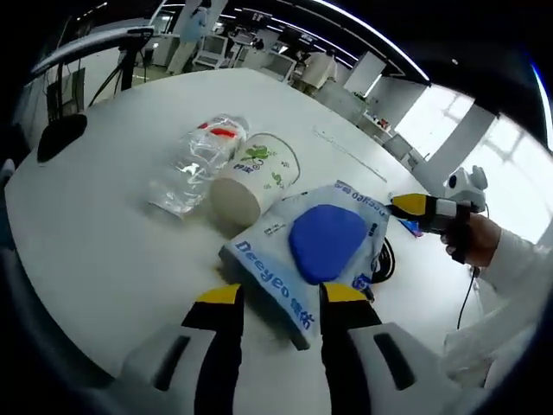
real distance the blue-and-white tissue pack seen at (315, 246) to the paper cup seen at (255, 177): 0.087 m.
sensor-to-paper cup seen at (255, 177) distance: 0.148 m.
closer: pixel (213, 175) or pixel (384, 93): Pixel (213, 175).
camera depth of the blue-and-white tissue pack seen at (315, 246): 0.173 m.
